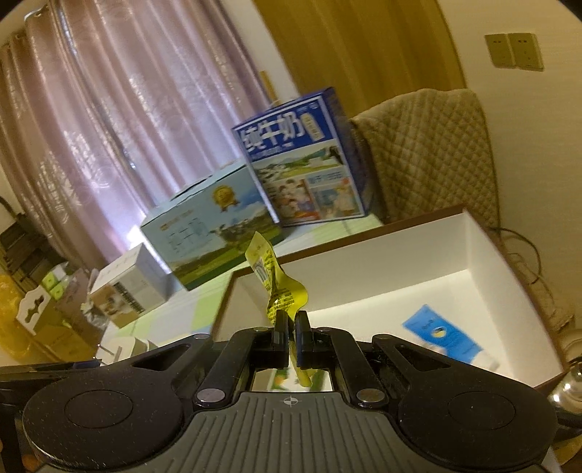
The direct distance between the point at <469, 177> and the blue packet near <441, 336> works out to 59 centimeters.
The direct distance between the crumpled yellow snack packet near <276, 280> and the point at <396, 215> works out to 62 centimeters.
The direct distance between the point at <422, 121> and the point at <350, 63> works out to 24 centimeters.
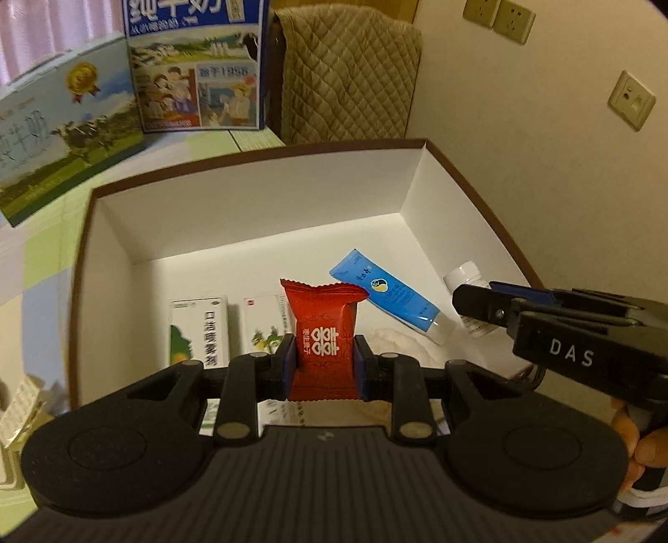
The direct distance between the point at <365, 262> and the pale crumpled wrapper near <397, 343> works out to 11 centimeters.
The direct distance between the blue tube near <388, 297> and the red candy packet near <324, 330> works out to 18 centimeters.
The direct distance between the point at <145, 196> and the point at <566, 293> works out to 34 centimeters.
